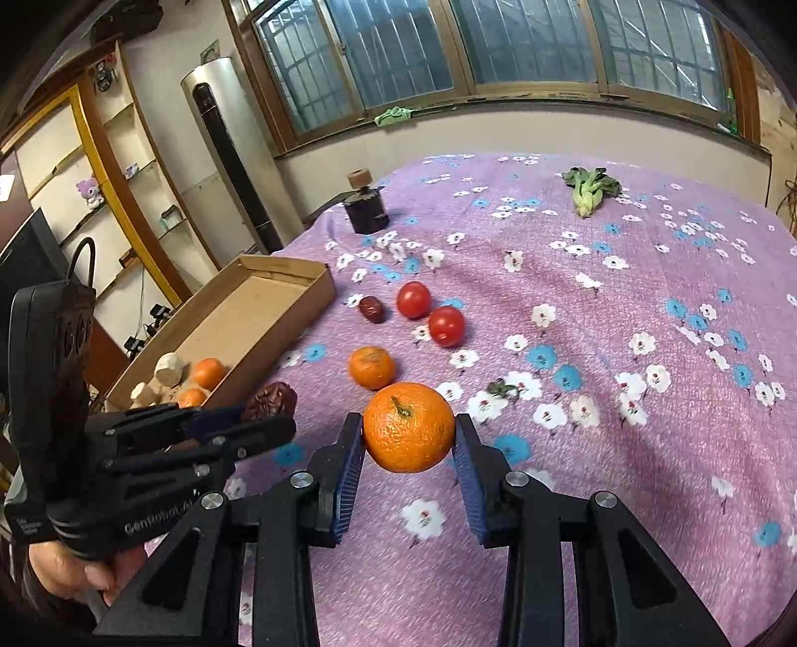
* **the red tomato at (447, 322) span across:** 2.7 cm.
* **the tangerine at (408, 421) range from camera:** 11.2 cm.
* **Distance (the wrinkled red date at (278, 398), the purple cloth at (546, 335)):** 18.0 cm.
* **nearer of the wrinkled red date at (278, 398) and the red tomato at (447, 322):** The wrinkled red date.
